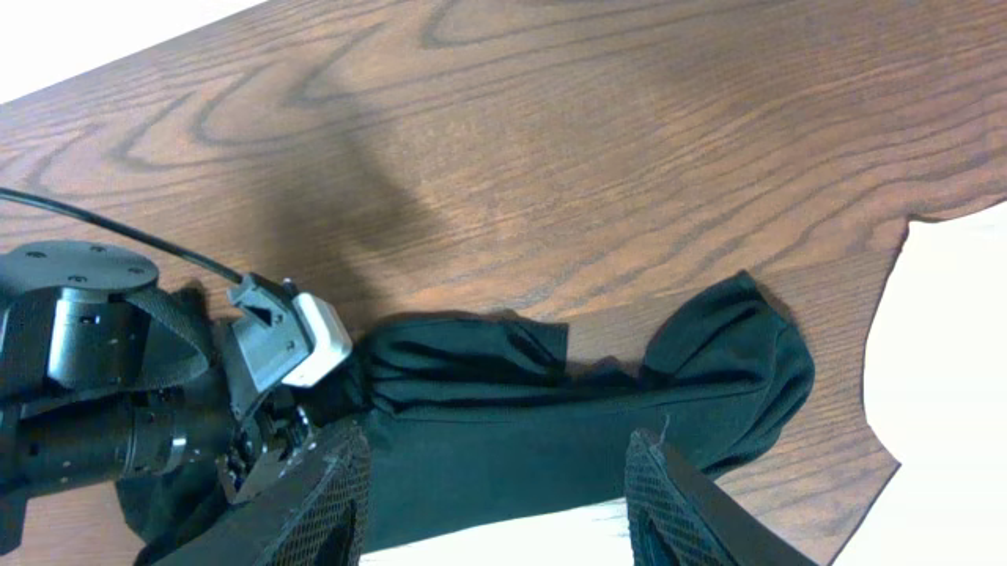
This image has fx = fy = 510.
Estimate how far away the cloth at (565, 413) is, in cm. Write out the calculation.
True size ≈ 13.5 cm
Endpoints: (546, 324), (585, 504)
Apparent size = √((585 − 546)² + (504 − 324)²) = 184 px
Depth = focal length × true size ÷ apparent size = 510 × 13.5 ÷ 184 = 37.4 cm
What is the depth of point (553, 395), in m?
0.39
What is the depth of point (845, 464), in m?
0.34
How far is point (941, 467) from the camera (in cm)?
32.5
